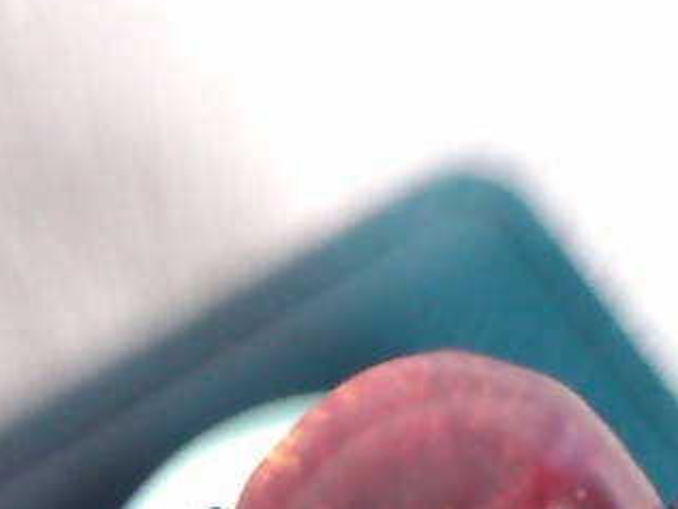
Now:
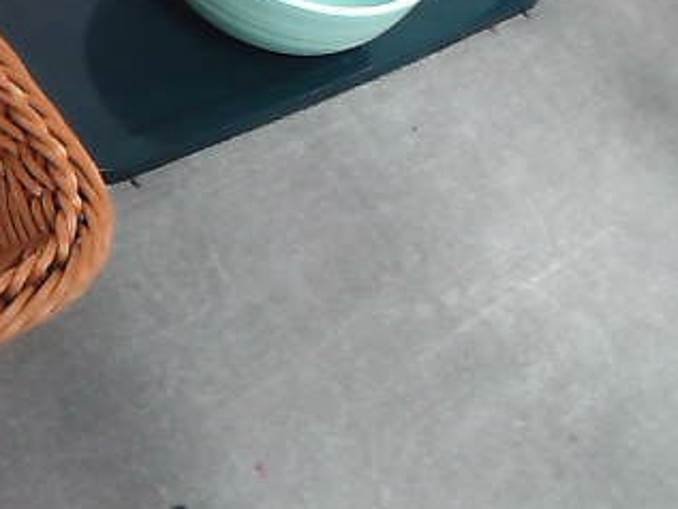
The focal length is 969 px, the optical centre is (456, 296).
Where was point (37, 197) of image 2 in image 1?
out of view
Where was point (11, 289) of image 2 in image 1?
out of view
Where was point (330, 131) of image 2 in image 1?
out of view
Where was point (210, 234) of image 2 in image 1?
out of view
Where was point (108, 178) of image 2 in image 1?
out of view
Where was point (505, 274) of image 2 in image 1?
out of view
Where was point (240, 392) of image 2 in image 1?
out of view
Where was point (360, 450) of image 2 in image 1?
out of view
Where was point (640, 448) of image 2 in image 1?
out of view
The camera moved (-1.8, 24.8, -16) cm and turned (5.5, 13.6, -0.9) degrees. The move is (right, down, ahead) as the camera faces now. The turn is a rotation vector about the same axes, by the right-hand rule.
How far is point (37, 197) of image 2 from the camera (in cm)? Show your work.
Match in image 1: out of view, so can't triangulate
Estimated depth: about 26.8 cm
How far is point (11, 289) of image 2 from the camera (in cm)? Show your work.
Match in image 1: out of view, so can't triangulate
Estimated depth: about 24.9 cm
